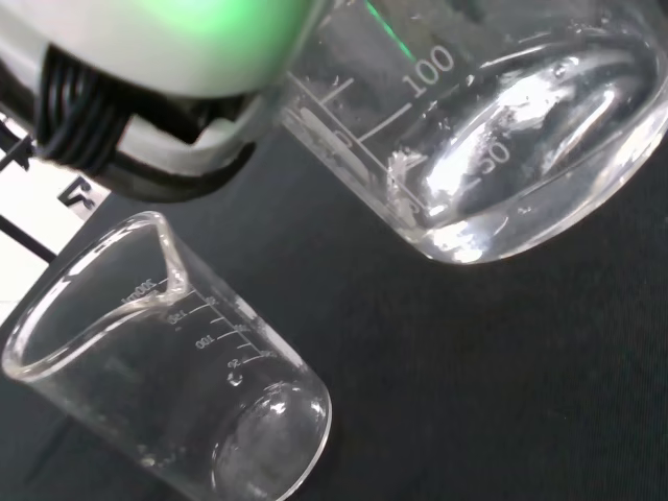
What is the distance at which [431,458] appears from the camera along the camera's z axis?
0.694 ft

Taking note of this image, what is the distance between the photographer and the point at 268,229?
390mm

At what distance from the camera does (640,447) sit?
177 mm

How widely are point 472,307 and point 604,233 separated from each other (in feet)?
0.18

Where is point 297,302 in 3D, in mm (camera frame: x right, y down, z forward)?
(-19, 25, 318)

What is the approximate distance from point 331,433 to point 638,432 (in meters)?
0.11

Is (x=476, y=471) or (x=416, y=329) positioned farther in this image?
(x=416, y=329)

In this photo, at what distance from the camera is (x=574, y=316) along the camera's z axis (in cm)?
21.9

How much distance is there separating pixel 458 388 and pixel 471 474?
0.03m

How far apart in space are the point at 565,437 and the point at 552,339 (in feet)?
0.12

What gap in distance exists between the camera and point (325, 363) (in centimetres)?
27.4

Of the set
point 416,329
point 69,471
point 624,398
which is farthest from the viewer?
point 69,471

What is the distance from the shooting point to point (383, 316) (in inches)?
10.76

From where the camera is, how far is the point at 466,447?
20.8 cm

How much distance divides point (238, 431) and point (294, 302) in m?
0.08

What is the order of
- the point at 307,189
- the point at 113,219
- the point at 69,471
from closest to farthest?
the point at 69,471
the point at 307,189
the point at 113,219

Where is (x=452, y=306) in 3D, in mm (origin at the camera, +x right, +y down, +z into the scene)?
(46, 22, 255)

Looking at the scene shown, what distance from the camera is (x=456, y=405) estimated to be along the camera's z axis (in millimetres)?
220

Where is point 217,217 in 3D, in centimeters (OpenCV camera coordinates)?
(-8.4, -2.4, 44.7)

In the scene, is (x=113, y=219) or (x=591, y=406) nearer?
(x=591, y=406)

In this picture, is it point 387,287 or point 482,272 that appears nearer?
point 482,272

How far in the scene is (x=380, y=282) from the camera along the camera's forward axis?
29.1 centimetres

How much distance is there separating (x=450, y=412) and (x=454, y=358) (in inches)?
0.89
